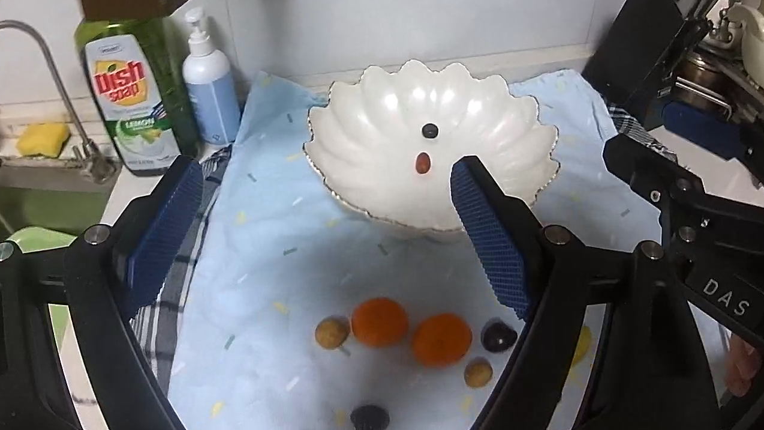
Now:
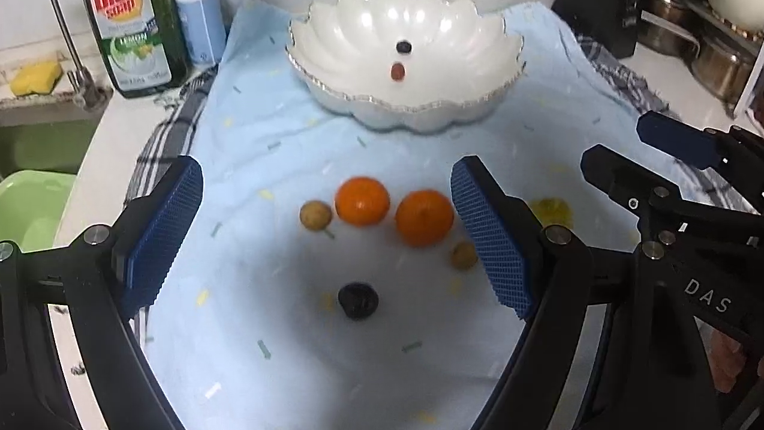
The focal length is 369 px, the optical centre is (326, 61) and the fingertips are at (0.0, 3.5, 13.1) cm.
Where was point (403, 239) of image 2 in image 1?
[419, 360]
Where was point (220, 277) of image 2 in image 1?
[234, 389]
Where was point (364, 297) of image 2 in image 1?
[376, 418]
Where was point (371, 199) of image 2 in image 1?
[389, 320]
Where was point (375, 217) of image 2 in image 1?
[392, 339]
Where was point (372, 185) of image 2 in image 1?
[390, 307]
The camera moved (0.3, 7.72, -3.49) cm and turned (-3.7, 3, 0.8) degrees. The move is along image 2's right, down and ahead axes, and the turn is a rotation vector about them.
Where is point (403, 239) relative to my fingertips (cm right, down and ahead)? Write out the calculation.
Match in image 1: (419, 360)
Lens distortion: too large to triangulate
Estimated depth ~ 26.4 cm
Right of the camera ~ 6.1 cm
Down from the camera ~ 14.1 cm
Offset = (right, down, depth) - fingertips = (6.1, 14.1, 26.4) - (0.0, 3.5, 13.1) = (6.1, 10.6, 13.3) cm
Between the fingers? no
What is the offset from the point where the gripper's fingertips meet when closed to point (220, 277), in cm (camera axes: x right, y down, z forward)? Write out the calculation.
Match in image 1: (234, 389)
Lens distortion: too large to triangulate
Estimated depth ~ 24.3 cm
Right of the camera ~ -8.3 cm
Down from the camera ~ 16.8 cm
Offset = (right, down, depth) - fingertips = (-8.3, 16.8, 24.3) - (0.0, 3.5, 13.1) = (-8.3, 13.3, 11.2) cm
Between the fingers? no
